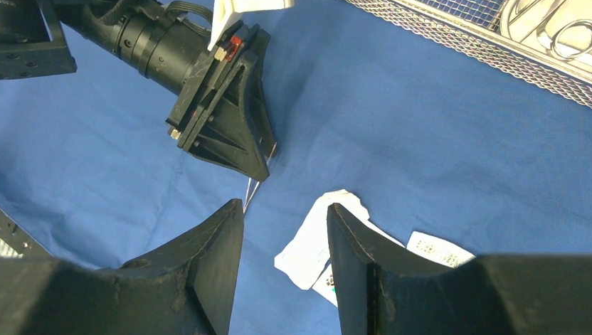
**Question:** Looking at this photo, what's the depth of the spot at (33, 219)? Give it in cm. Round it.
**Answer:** 42

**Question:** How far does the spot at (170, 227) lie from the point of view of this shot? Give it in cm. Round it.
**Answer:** 37

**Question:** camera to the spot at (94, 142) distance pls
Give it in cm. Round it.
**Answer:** 40

